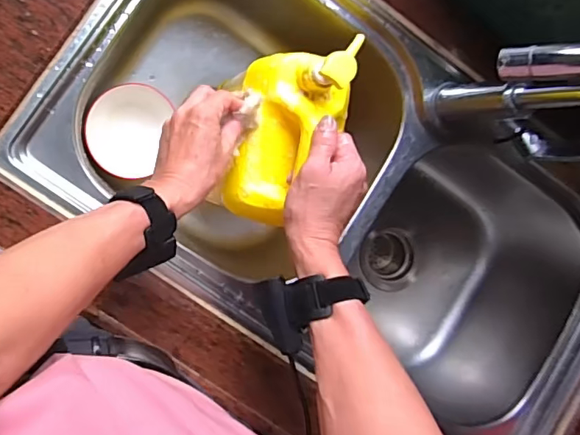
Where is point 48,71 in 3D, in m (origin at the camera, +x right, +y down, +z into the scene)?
(-0.257, -0.154, 0.472)

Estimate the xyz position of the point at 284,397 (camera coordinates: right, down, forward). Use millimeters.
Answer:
(-14, 196, 608)

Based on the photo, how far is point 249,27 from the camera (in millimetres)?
737

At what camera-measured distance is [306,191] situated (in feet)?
1.541

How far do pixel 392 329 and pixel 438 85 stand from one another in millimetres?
418

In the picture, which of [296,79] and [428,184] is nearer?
[296,79]

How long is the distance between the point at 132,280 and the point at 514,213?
0.575 meters

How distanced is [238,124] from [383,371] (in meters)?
0.260

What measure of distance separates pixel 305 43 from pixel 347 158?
0.332 metres

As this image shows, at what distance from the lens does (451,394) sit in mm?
822

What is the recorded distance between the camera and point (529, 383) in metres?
0.769

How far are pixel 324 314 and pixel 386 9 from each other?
37.2 cm

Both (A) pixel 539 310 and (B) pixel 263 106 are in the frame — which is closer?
(B) pixel 263 106

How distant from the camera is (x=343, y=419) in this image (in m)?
0.415

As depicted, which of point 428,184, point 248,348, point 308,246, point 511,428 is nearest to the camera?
point 308,246

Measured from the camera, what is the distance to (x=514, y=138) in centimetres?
61.1

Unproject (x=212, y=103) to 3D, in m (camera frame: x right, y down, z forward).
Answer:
(-0.077, -0.113, 0.476)

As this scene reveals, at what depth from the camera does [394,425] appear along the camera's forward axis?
1.330ft

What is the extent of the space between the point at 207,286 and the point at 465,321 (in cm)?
48.1

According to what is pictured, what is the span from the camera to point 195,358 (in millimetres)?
572

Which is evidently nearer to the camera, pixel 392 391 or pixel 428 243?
pixel 392 391

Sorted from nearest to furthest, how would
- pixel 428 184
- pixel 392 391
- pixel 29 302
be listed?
pixel 29 302
pixel 392 391
pixel 428 184

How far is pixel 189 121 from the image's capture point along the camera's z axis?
0.460 metres
